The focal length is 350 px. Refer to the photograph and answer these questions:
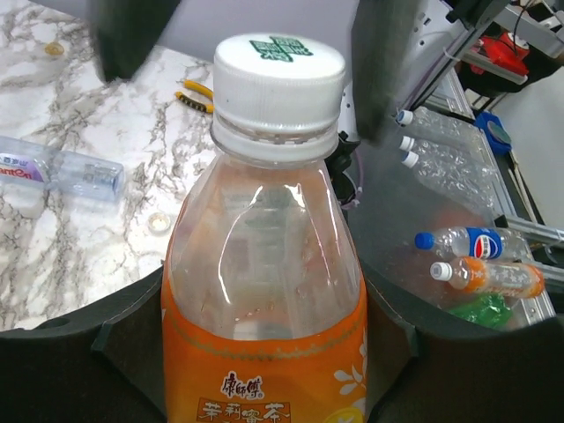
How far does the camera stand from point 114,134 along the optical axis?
545 mm

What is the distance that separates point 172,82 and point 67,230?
34.6 centimetres

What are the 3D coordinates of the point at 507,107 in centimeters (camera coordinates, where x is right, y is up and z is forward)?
(177.8, 86.3, 273.4)

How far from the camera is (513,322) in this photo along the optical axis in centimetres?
63.4

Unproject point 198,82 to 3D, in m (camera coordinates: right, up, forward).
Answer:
(-0.169, 0.261, 0.674)

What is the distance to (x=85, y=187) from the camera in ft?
1.562

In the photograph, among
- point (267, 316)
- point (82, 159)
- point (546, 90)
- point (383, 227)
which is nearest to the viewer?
point (267, 316)

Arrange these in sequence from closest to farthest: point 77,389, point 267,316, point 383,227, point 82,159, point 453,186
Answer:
point 77,389, point 267,316, point 82,159, point 383,227, point 453,186

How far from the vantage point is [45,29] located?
0.606 meters

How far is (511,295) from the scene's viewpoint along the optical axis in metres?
0.626

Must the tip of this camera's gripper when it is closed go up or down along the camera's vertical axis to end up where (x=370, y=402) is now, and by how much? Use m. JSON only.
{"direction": "down", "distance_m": 0.033}

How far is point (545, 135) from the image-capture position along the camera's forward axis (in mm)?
2361

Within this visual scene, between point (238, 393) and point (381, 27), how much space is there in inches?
3.49

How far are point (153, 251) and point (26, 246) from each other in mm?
148

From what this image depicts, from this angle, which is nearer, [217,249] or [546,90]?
[217,249]

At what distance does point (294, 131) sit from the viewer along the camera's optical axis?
0.074m

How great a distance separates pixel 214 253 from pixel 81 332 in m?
0.032

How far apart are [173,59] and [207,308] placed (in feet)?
2.349

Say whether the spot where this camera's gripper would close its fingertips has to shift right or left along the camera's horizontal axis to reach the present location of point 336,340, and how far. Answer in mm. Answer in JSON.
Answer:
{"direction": "right", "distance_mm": 20}

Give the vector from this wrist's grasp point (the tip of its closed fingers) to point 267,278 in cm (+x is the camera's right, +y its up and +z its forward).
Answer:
(0.3, 0.4, -6.7)

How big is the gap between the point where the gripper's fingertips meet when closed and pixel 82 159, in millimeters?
427

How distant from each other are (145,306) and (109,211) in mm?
441

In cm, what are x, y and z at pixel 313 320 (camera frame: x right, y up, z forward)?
(0.7, -2.6, 8.4)

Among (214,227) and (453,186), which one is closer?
(214,227)

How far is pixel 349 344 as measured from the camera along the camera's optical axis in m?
0.088

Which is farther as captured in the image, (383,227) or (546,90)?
(546,90)

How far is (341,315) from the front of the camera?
88 mm
